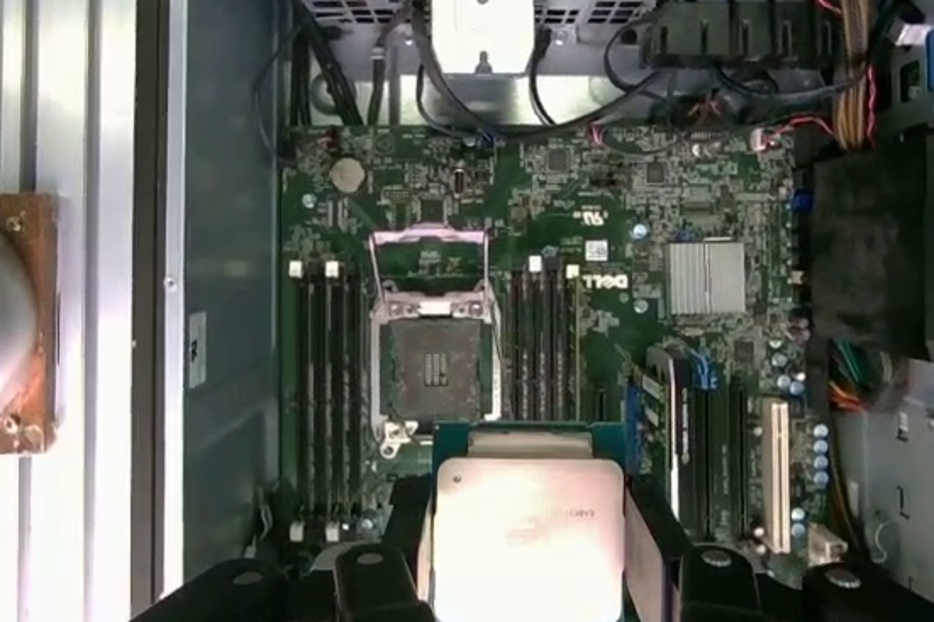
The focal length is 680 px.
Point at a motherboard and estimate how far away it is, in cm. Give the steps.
Pixel: (589, 275)
Endpoints: (280, 343), (802, 343)
Size in the image = 802 - 280 = 522 px
Actual size ~ 30.7 cm
Distance from the camera = focal length * actual size / size in the image = 680 * 30.7 / 522 = 40.0 cm
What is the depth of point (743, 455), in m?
0.388
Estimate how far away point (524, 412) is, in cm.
39.1
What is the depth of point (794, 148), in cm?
40.1
